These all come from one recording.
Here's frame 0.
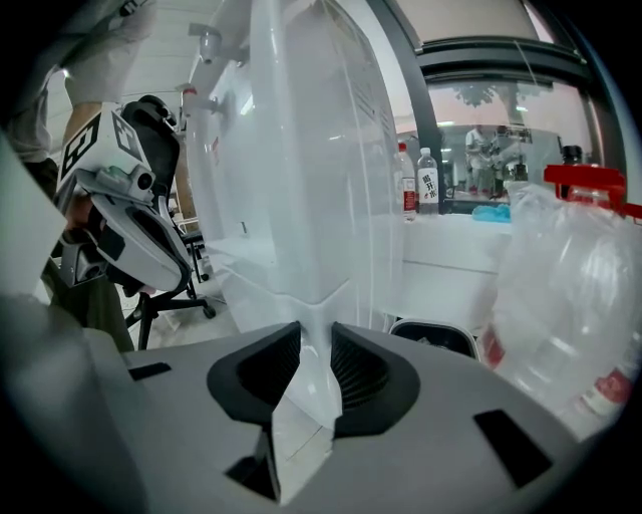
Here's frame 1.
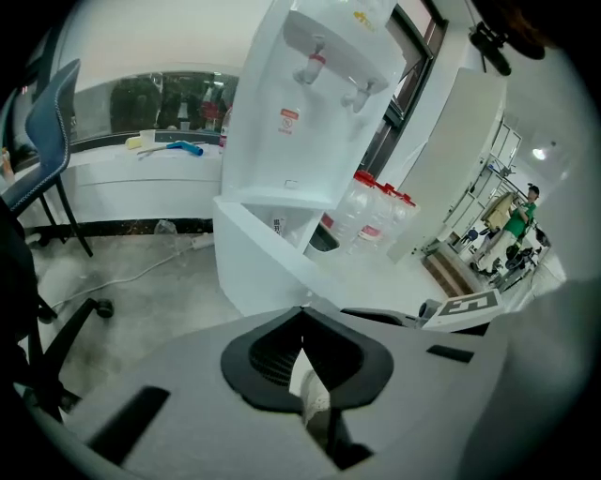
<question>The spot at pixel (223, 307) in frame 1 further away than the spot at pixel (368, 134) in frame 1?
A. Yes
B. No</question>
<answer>A</answer>
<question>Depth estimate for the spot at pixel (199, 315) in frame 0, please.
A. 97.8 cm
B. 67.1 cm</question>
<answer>B</answer>
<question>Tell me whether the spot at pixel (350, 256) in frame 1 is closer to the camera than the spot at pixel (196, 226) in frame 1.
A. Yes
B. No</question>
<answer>B</answer>
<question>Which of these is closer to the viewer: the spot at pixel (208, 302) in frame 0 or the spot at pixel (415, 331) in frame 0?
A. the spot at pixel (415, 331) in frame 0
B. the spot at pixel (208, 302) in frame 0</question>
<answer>A</answer>
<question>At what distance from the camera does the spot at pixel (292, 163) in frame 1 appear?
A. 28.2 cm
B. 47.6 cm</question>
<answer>A</answer>
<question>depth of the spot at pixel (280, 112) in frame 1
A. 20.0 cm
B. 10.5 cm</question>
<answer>A</answer>
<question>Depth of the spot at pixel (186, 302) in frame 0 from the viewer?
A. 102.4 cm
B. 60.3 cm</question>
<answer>B</answer>
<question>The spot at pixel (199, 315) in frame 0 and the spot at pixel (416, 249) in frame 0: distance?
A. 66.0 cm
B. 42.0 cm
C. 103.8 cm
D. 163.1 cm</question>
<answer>C</answer>
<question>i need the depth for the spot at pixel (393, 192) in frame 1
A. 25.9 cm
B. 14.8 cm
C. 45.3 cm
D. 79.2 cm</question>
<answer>D</answer>
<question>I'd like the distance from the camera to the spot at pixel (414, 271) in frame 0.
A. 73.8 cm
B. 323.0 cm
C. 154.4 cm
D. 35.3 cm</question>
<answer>D</answer>
